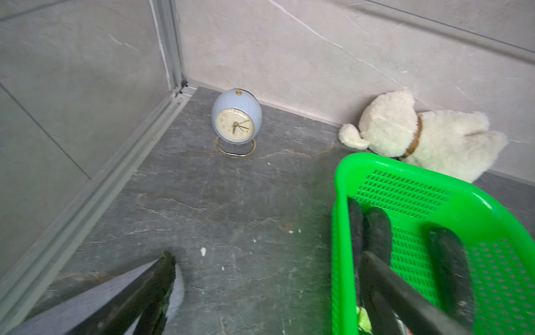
Q1. With the camera's rightward direction counted as positive, is the sideways correction the gripper needs to line up with the white plush toy at (443, 141) negative or positive?
A1. positive

Q2. If a pan meant to centre the white plush toy at (443, 141) went the wrong way, which edge of the view would the white plush toy at (443, 141) drift toward, right or left?
A2. right

Q3. Would the green basket at (420, 197) have to move leftward in the picture to reach its centre?
A3. yes

